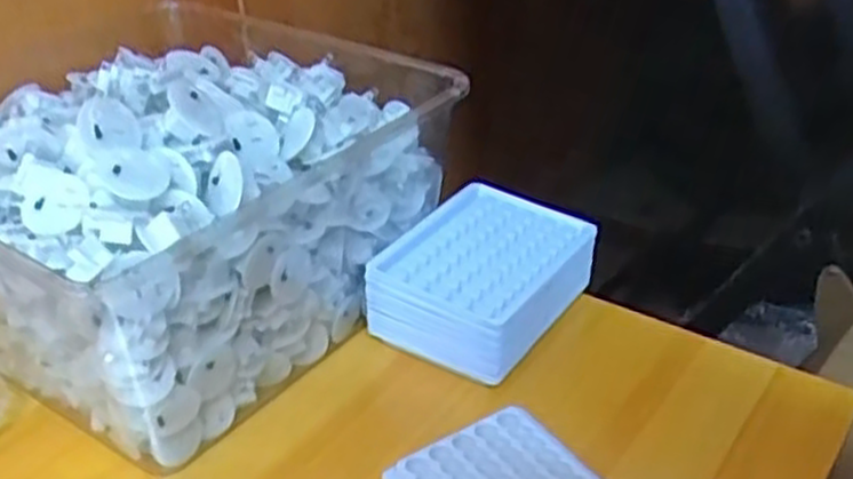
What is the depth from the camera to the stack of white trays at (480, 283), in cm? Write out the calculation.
Edge pixels: (389, 245), (560, 317)
Physical size parallel to the image plane ≈ 12.1 cm
Size in the image = √((560 − 389)² + (317 − 245)²) = 186 px
Focal length ≈ 900 px
Depth = focal length × physical size / size in the image = 900 × 12.1 / 186 = 58.5 cm
